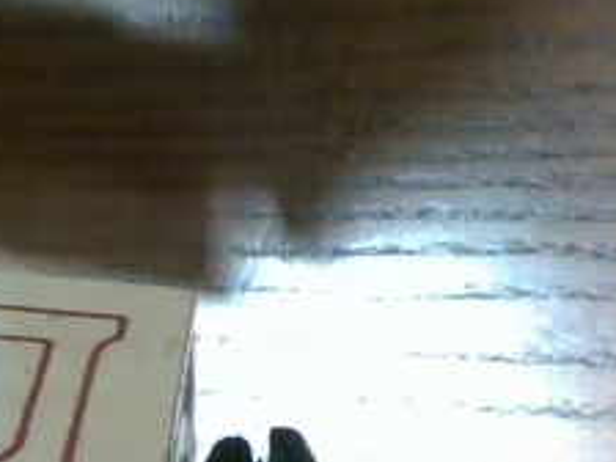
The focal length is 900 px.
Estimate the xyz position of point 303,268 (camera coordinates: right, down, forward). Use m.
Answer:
(-0.001, 0.005, 0.116)

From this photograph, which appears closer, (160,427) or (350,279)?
(160,427)

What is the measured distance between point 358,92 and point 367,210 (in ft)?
0.050

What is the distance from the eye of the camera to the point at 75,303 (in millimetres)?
88

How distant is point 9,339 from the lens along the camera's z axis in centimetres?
8.4

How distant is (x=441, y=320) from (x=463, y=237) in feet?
0.040

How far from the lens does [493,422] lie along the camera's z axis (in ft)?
0.407

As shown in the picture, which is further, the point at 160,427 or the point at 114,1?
the point at 114,1

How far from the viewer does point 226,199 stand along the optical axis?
0.112 metres

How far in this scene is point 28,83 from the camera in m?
0.107

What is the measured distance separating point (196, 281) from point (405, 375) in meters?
0.031

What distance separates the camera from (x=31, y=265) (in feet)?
0.392

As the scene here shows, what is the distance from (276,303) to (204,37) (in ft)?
0.120

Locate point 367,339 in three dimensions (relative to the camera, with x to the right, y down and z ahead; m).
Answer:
(0.007, 0.014, 0.120)

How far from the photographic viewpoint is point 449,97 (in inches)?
4.09

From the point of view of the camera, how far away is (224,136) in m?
0.108

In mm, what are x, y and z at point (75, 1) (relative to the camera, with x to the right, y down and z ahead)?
(-28, -27, 102)

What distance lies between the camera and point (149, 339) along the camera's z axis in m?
0.086

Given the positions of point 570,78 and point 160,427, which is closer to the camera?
point 160,427

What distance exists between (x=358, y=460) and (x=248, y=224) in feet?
0.130

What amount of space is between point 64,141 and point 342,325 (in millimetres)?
43
